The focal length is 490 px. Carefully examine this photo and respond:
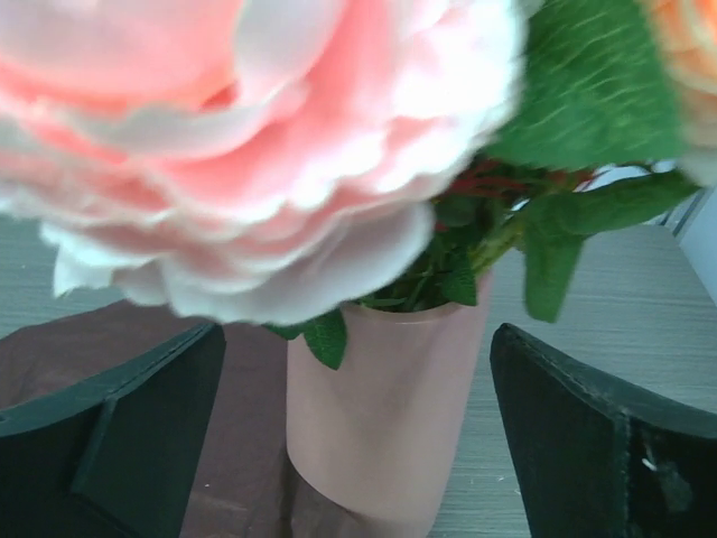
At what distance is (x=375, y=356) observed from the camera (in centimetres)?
18.9

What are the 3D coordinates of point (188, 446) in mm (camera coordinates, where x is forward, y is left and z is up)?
(120, 42, -44)

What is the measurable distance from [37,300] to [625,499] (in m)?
0.605

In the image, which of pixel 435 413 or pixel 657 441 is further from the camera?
pixel 435 413

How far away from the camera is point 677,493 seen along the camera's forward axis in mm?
61

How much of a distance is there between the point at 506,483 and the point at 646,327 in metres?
0.265

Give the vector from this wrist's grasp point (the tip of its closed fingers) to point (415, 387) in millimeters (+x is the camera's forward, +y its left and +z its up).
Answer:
(53, -25, -29)

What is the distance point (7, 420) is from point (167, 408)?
0.117 ft

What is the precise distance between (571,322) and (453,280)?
0.422 metres

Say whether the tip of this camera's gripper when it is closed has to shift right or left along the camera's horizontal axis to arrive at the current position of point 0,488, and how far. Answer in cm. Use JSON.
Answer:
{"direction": "left", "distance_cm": 4.2}

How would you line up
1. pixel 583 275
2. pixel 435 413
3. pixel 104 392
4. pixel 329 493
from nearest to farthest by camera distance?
1. pixel 104 392
2. pixel 435 413
3. pixel 329 493
4. pixel 583 275

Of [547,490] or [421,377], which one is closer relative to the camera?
[547,490]

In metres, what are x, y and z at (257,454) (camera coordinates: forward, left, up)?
(0.417, 0.088, -0.161)

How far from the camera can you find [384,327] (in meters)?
0.178

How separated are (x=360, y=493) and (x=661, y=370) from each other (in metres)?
0.394

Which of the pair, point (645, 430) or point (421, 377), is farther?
point (421, 377)

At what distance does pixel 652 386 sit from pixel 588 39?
51.6 centimetres

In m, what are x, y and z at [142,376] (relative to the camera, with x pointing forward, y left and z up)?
(0.099, 0.044, -0.022)

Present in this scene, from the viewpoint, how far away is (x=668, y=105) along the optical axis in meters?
0.064

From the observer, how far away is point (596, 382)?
94mm

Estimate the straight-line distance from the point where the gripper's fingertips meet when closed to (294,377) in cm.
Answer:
10.5

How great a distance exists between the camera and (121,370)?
10.2 centimetres

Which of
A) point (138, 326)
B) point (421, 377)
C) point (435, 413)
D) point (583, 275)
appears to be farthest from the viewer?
point (583, 275)

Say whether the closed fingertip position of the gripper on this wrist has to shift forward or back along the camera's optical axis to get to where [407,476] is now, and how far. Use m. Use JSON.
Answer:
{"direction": "forward", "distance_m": 0.103}

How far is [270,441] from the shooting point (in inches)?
16.78

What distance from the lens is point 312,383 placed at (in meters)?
0.224

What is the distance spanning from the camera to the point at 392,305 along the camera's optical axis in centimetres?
18.3
